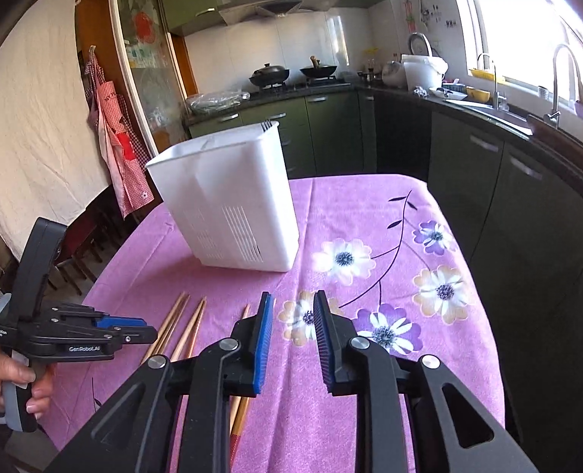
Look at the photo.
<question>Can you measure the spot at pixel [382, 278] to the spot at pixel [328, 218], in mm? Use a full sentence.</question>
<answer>A straight line from the spot at pixel [382, 278] to the spot at pixel [328, 218] would be 131 millimetres long.</answer>
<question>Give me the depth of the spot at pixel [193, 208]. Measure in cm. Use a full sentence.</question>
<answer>In camera coordinates, the spot at pixel [193, 208] has a depth of 23.2 centimetres.</answer>
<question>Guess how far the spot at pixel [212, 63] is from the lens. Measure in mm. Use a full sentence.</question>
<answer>Looking through the camera, the spot at pixel [212, 63] is about 1595 millimetres away.</answer>
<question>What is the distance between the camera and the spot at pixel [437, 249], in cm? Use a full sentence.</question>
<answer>In camera coordinates, the spot at pixel [437, 249] has a depth of 25.0 centimetres.</answer>
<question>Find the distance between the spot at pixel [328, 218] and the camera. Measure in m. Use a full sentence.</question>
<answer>In this image, the depth of the spot at pixel [328, 218] is roughly 0.337 metres.</answer>
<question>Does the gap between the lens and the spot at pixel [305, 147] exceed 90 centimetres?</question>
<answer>yes</answer>
